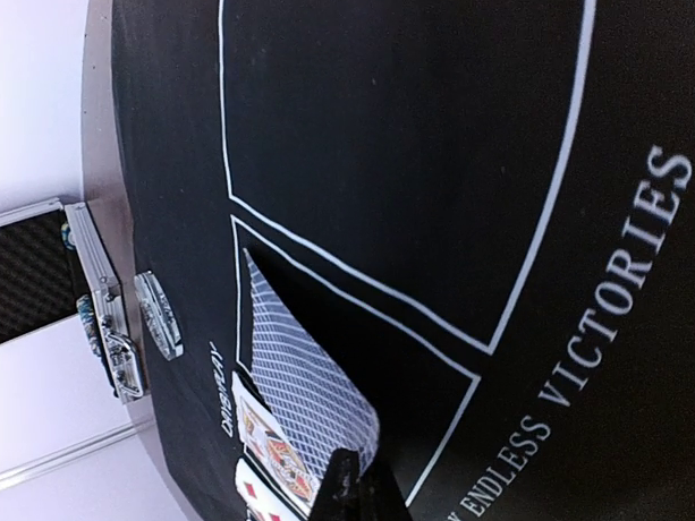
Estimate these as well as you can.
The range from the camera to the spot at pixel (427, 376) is 8.5 centimetres.
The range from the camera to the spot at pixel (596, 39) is 4.2 centimetres.
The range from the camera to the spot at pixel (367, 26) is 6.8 centimetres.
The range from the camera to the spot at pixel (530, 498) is 7.1 centimetres.
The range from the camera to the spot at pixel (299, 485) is 15.4 centimetres.
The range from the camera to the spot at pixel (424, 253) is 7.7 centimetres.
